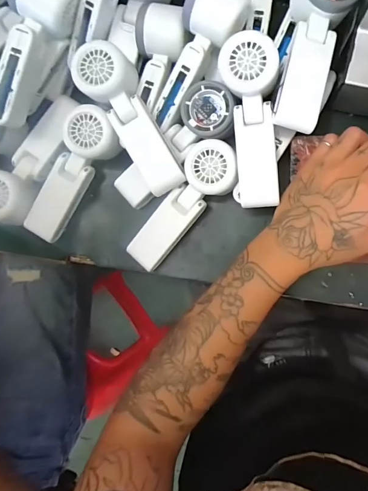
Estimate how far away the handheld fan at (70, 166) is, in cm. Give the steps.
Opposite edges: (107, 114), (26, 229)
Real span ≈ 16.0 cm
Span in pixels = √((107 − 26)² + (229 − 114)²) = 141 px
Focal length ≈ 350 px
Distance = focal length × real span ÷ span in pixels = 350 × 16.0 ÷ 141 = 39.7 cm
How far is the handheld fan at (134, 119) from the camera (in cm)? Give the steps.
Opposite edges: (82, 44), (181, 183)
Real span ≈ 18.2 cm
Span in pixels = √((181 − 82)² + (183 − 44)²) = 171 px
Distance = focal length × real span ÷ span in pixels = 350 × 18.2 ÷ 171 = 37.3 cm
